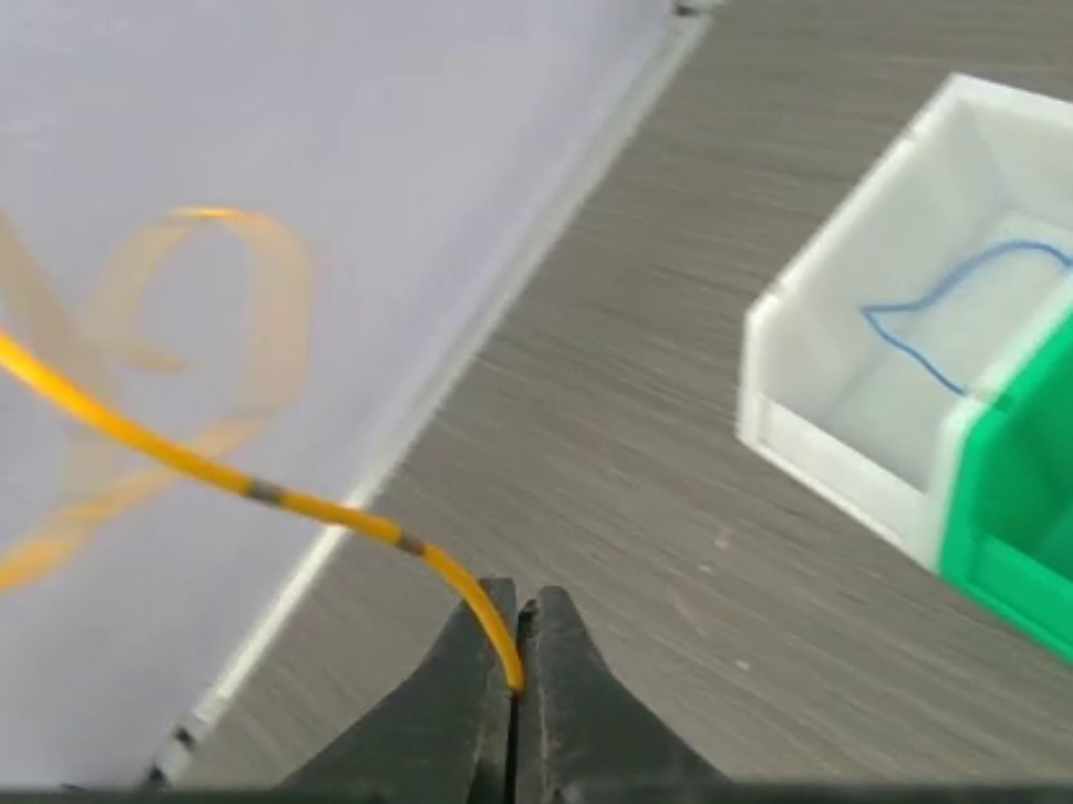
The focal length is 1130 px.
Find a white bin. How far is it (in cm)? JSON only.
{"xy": [996, 211], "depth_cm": 52.7}
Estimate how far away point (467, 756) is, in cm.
8.7
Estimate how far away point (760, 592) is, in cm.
51.2
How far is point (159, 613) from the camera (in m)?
0.751
